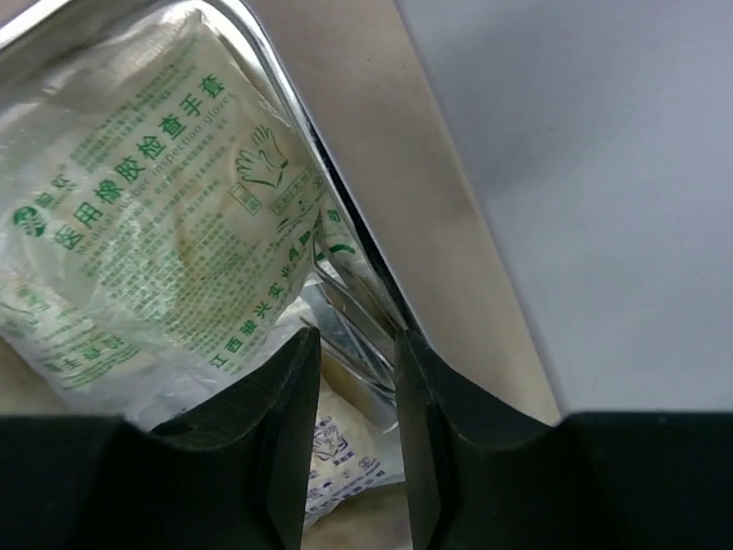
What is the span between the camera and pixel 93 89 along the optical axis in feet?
0.440

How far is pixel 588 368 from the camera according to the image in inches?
9.09

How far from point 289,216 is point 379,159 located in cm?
3.9

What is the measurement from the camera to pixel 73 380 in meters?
0.187

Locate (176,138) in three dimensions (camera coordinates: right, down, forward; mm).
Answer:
(-53, -38, 136)

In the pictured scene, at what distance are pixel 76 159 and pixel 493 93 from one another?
0.130 m

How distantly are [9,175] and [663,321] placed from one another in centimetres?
25.0

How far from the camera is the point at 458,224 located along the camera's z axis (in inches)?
7.43

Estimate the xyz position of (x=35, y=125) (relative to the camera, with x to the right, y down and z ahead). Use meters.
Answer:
(-0.090, -0.041, 0.130)

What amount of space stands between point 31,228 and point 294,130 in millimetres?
79

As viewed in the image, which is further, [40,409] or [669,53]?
[40,409]

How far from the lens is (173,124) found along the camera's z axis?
136 millimetres

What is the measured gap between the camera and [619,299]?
0.696 ft

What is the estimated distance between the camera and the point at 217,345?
16.3 cm

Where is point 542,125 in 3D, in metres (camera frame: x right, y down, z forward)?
(0.062, -0.053, 0.173)

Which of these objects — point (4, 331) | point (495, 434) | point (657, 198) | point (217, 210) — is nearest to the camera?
point (495, 434)

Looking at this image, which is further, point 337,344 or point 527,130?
point 337,344

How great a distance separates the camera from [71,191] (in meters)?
0.129

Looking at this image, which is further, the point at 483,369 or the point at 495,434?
the point at 483,369

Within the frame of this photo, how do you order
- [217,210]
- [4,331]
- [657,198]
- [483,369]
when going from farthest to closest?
[483,369] > [657,198] > [4,331] > [217,210]

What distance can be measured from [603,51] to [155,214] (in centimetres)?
15.1

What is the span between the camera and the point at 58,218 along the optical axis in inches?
5.13

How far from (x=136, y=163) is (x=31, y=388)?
11.8 cm
